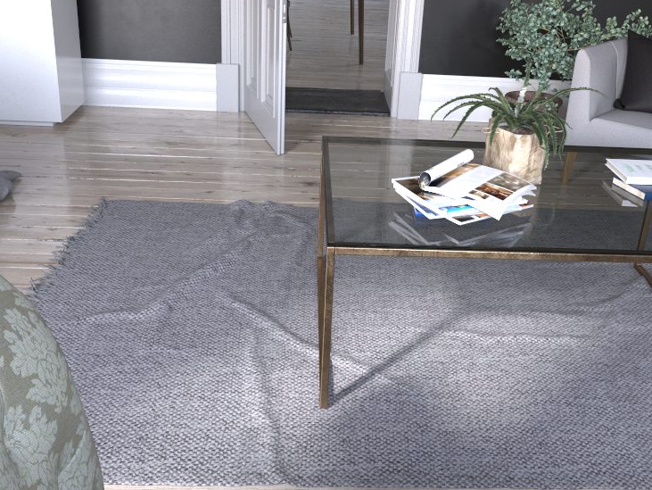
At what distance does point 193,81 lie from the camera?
563 cm

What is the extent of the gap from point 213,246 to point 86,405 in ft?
3.98

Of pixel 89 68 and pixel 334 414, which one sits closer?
pixel 334 414

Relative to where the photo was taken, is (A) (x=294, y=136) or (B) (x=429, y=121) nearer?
(A) (x=294, y=136)

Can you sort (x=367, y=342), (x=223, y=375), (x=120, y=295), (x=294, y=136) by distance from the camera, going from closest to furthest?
(x=223, y=375), (x=367, y=342), (x=120, y=295), (x=294, y=136)

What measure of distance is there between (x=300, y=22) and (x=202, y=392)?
793 cm

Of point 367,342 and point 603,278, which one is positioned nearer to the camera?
point 367,342

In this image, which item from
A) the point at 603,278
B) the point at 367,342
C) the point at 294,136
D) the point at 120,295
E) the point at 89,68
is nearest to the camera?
the point at 367,342

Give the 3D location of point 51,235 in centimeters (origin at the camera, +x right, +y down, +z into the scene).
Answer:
(-122, -4, 360)

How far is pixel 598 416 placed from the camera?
8.08 ft

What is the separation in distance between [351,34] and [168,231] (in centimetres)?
605

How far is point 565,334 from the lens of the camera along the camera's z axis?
2.93m

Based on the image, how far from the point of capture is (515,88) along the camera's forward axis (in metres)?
5.68

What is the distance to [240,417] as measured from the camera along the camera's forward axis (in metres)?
2.41

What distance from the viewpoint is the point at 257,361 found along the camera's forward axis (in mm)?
2675

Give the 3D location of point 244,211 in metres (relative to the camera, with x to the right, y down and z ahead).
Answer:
(-0.40, -0.16, 3.91)

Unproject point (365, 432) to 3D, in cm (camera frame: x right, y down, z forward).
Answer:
(12, 56, 236)

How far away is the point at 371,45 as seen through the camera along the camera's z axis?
8500 millimetres

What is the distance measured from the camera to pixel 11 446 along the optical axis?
108 centimetres

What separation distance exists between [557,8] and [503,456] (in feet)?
11.7

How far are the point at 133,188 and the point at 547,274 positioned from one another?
215 cm

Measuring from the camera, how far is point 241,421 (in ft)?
7.83

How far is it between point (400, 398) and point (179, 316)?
0.92 metres
